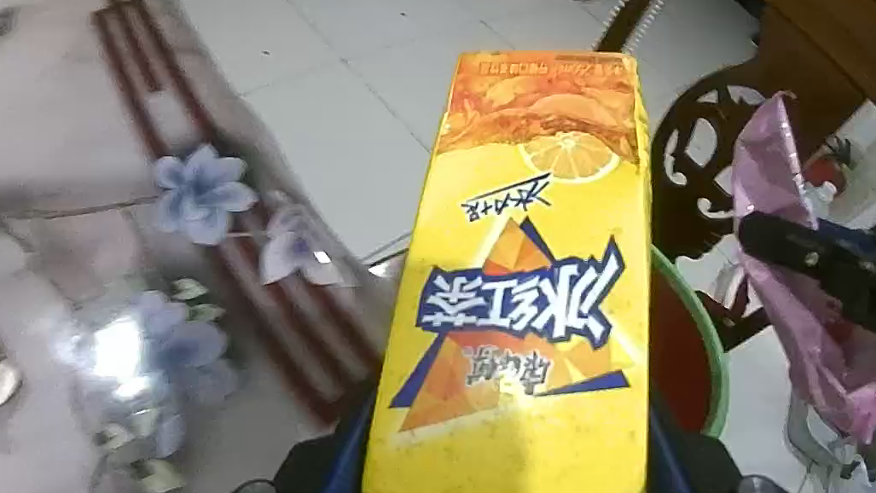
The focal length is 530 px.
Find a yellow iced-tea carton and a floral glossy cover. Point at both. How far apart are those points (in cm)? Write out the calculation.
Yellow iced-tea carton: at (522, 287), depth ~ 10.6 cm
Floral glossy cover: at (113, 201), depth ~ 21.7 cm
Gap in the image plane ~ 21.2 cm
Depth gap = 21.7 - 10.6 = 11.1 cm
Straight-line distance = sqrt(gap in the image plane**2 + depth gap**2) = sqrt(21.2**2 + 11.1**2) = 23.9 cm
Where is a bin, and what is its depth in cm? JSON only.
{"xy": [693, 338], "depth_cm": 43.3}
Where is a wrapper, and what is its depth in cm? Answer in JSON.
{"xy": [770, 166], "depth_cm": 20.0}
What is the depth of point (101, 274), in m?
0.197
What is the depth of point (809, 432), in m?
1.182
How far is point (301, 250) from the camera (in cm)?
24.5
